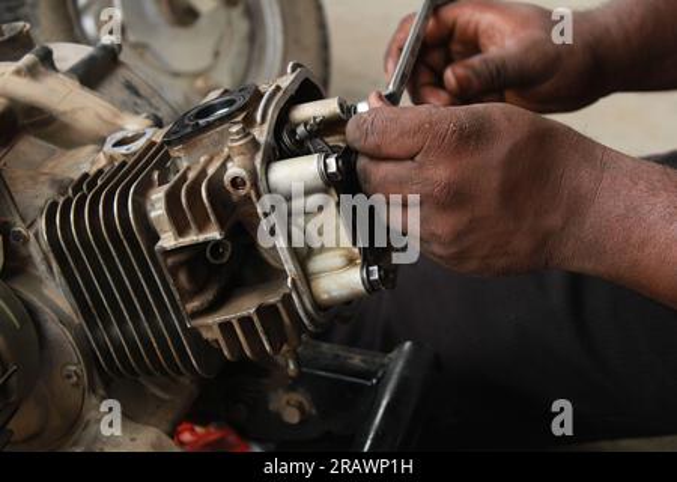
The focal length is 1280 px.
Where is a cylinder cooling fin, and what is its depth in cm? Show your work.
Location: (124, 273)
Edge pixels: (88, 176), (157, 375)
Apparent span = sqrt((157 - 88)^2 + (375 - 176)^2) = 211 px
True span ≈ 12.0 cm
Depth = focal length * true span / apparent span = 1280 * 12.0 / 211 = 72.8 cm
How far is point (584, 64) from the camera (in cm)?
93.1
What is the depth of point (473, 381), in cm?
91.1
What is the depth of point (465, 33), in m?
0.96
